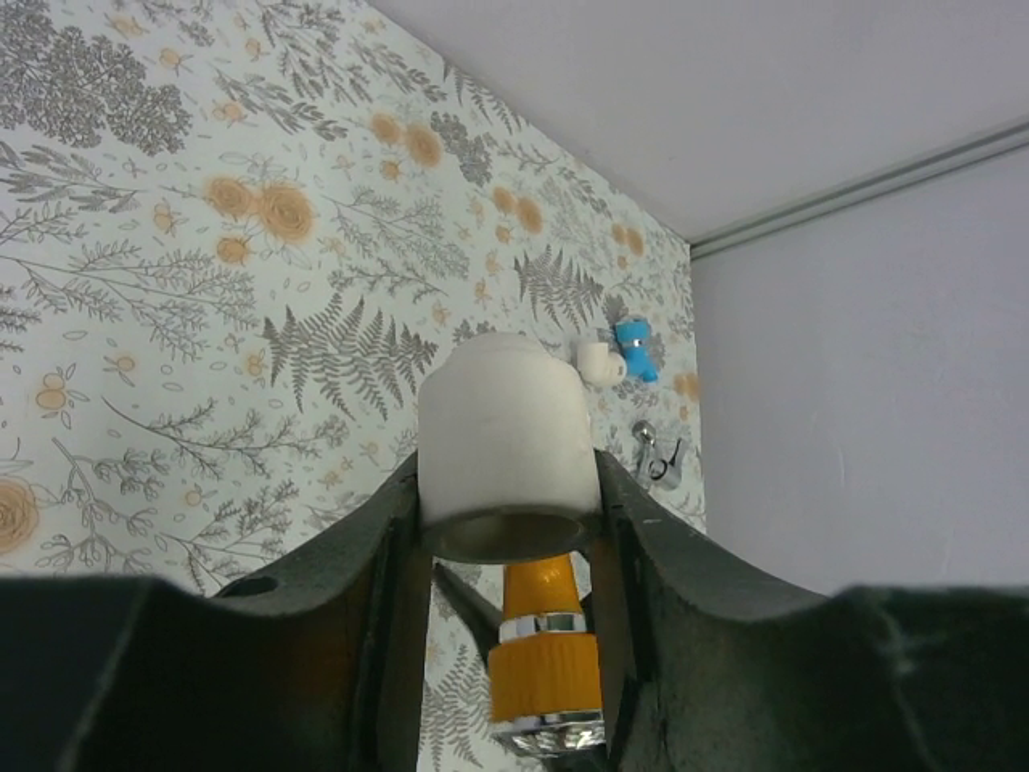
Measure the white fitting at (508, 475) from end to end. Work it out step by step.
Physical size ≈ 5.2 cm
Edges: (508, 333), (508, 562)
Size in pixels = 562 − 333 = 229 px
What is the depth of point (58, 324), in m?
0.349
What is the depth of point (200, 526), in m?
0.385
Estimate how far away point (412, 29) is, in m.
0.599
